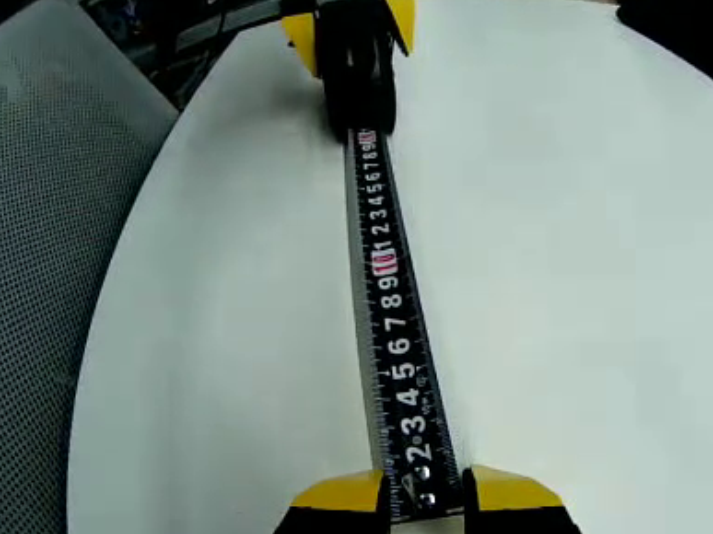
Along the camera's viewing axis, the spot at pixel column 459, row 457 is twelve centimetres out.
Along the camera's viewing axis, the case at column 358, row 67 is twenty-one centimetres out.
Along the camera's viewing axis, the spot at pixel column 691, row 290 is fourteen centimetres out.
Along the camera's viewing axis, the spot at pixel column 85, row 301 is twenty-three centimetres out.
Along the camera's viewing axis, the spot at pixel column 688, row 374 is twelve centimetres out.
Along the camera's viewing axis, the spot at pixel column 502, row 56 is thirty-one centimetres out.
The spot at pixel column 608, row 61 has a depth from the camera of thirty centimetres.
